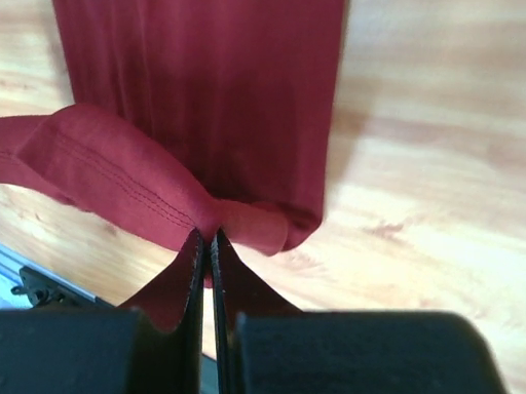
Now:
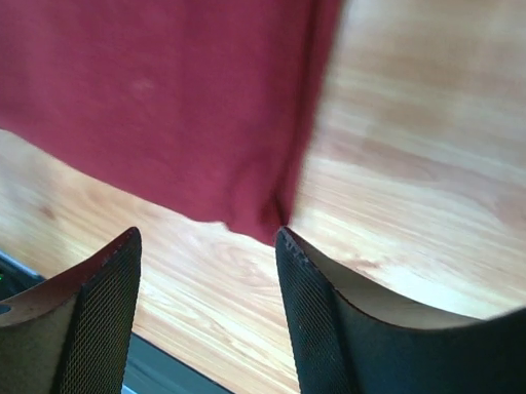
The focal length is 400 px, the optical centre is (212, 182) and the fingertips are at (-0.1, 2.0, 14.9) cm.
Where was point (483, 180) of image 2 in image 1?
[472, 134]
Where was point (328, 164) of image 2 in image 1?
[349, 142]
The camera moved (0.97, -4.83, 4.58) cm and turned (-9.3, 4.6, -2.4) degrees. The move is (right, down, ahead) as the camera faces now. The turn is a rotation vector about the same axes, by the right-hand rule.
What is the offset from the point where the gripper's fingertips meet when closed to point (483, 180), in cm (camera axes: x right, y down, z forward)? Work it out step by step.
Match in image 1: (472, 134)
Lens distortion: small
Corrected for the turn = (472, 134) rotated by (9.3, -4.6, 2.4) degrees = (438, 80)
Parallax in y = 80 − 180 = -100 px
Pixels from centre = 80 − 182 = -102 px
Depth = (focal length × move down − pixels from centre × move ahead) / parallax = (400 × (-4.83) − (-102) × 4.58) / (-100) = (-1932 − (-467.16)) / (-100) = -1464.84 / (-100) = 14.6 cm
Right of the camera ≈ 10.1 cm
Down from the camera ≈ -0.1 cm
Offset = (right, down, depth) − fingertips = (10.1, -0.1, 14.6) − (-0.1, 2.0, 14.9) = (10.2, -2.1, -0.3) cm
Between the fingers? no
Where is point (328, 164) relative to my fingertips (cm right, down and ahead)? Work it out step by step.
Match in image 1: (349, 142)
Lens distortion: small
Corrected for the turn = (349, 142) rotated by (9.3, -4.6, 2.4) degrees = (320, 82)
Parallax in y = 82 − 164 = -82 px
Pixels from centre = 82 − 182 = -100 px
Depth = (focal length × move down − pixels from centre × move ahead) / parallax = (400 × (-4.83) − (-100) × 4.58) / (-82) = (-1932 − (-458)) / (-82) = -1474 / (-82) = 18.0 cm
Right of the camera = (x − centre x) × depth / focal length = (328 − 212) × 18.0 / 400 = 5.2 cm
Down from the camera = (y − centre y) × depth / focal length = (164 − 182) × 18.0 / 400 = -0.8 cm
Offset = (right, down, depth) − fingertips = (5.2, -0.8, 18.0) − (-0.1, 2.0, 14.9) = (5.3, -2.8, 3.1) cm
Between the fingers? no
